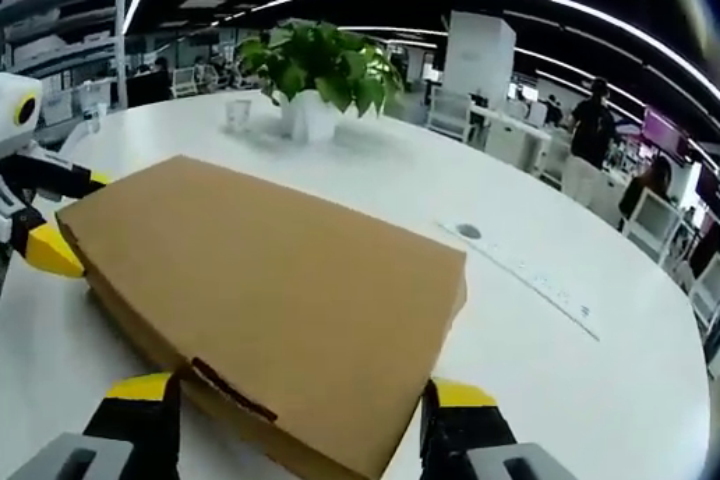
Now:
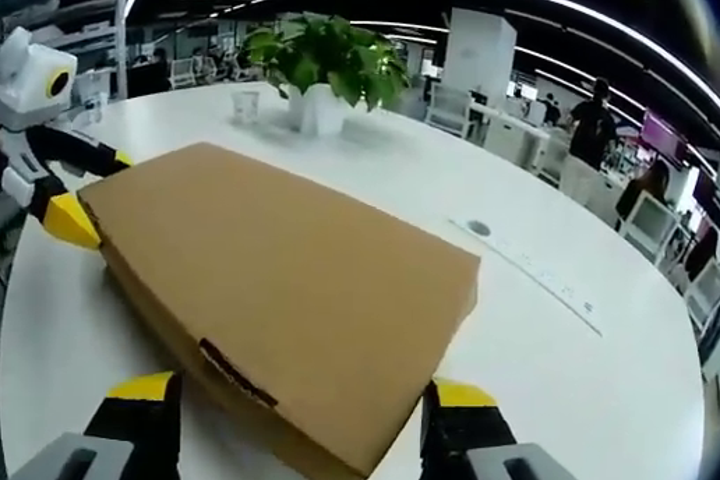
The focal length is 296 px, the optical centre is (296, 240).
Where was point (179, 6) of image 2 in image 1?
[179, 15]
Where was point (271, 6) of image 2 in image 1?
[271, 13]
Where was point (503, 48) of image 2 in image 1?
[503, 49]
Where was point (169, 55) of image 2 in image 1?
[171, 64]
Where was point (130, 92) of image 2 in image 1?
[130, 102]
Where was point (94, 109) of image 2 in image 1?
[92, 120]
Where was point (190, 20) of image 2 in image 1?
[191, 28]
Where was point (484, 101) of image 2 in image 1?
[485, 103]
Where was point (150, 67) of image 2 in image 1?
[151, 76]
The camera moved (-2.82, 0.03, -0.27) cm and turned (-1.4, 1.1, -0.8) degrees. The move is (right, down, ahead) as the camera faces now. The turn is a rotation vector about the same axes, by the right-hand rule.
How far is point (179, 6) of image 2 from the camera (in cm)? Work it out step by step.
Same point in image 1: (179, 15)
Lens distortion: too large to triangulate
Depth by eye: about 443.2 cm
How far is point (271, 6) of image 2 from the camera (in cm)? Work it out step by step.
Same point in image 1: (271, 13)
Lens distortion: too large to triangulate
Depth by eye: about 504.1 cm
